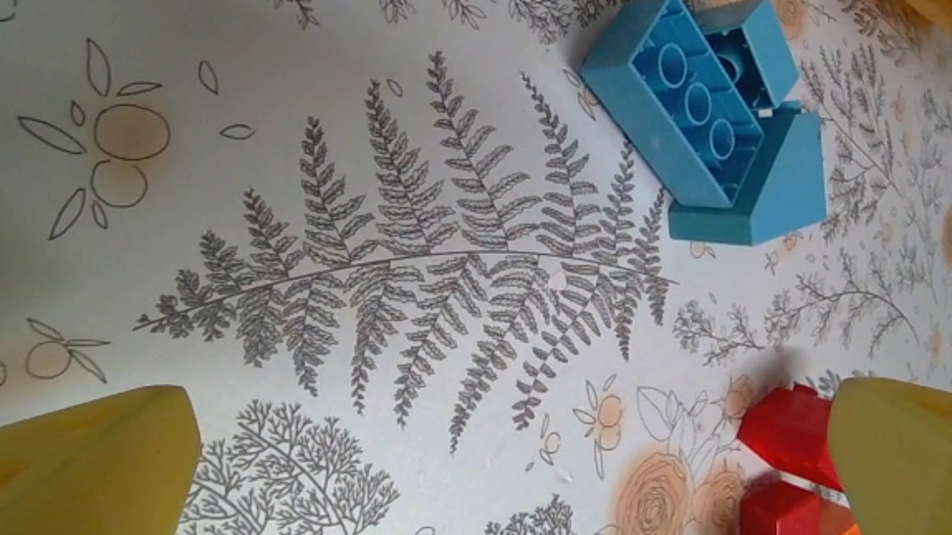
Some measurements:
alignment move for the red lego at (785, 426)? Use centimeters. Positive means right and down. 10.3, 11.6
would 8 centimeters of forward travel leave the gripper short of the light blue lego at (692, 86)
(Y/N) Y
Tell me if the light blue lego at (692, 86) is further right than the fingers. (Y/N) Y
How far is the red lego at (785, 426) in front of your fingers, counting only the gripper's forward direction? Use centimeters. 10.4
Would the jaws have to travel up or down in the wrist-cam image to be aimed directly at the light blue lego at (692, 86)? up
